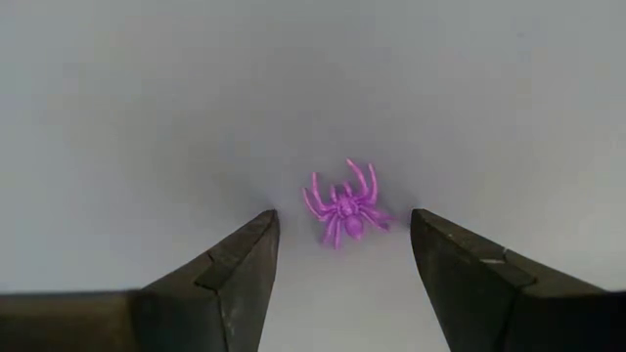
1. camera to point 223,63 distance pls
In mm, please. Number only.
89
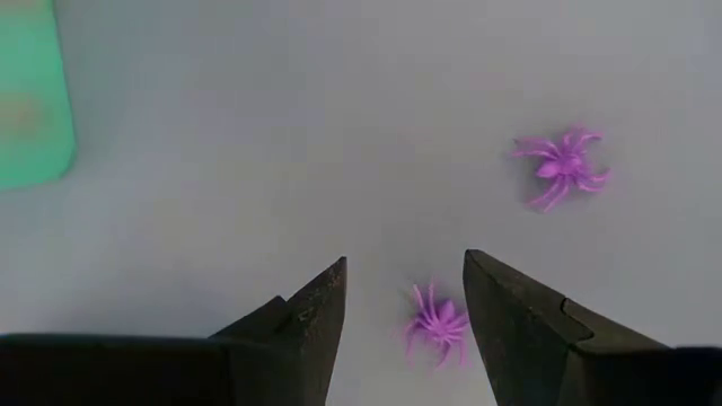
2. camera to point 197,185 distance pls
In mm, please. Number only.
142
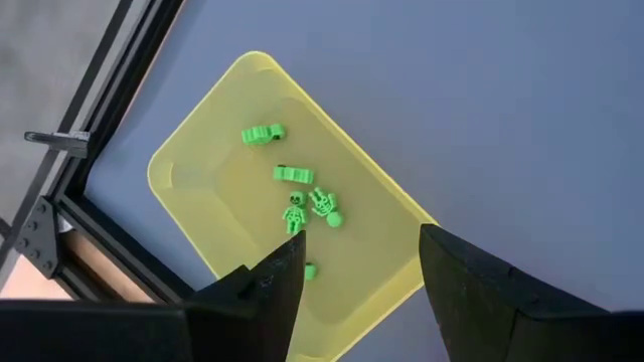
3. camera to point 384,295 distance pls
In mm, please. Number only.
230
